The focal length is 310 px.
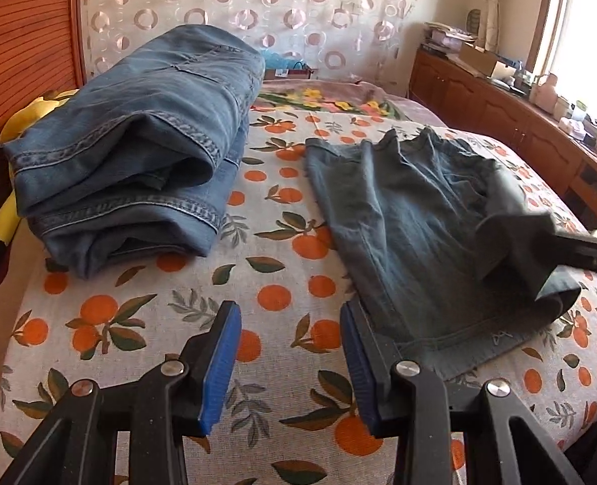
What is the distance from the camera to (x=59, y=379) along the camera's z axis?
0.126 m

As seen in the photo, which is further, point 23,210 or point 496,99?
point 496,99

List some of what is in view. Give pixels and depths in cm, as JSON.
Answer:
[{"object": "orange-print bedspread", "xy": [137, 329], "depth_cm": 16.2}]

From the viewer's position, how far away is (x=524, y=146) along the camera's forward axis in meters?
1.220

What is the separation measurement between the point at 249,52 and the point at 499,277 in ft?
1.148

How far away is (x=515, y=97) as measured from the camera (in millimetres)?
1254

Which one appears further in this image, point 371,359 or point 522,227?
point 522,227

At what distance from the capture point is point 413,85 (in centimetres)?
200.3

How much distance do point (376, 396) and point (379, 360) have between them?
13mm

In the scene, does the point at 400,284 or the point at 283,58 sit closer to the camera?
the point at 400,284

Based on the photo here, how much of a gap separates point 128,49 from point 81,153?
1984mm

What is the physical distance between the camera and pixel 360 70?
6.229 feet

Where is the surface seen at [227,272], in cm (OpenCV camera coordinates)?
(-4.7, 2.0, 20.2)

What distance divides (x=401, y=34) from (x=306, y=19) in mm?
689

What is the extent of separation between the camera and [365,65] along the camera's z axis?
1.871 m

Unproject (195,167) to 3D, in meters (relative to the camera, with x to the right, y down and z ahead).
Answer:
(-0.064, -0.046, 0.182)

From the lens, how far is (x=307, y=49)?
1.753 meters

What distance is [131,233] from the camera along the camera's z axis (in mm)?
173
